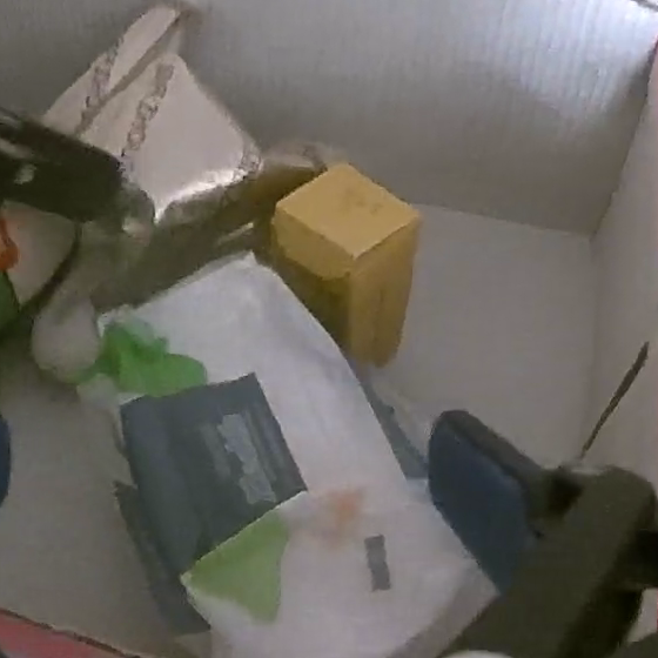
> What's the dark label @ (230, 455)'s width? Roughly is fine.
4 cm.
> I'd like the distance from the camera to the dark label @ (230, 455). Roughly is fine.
21 cm.
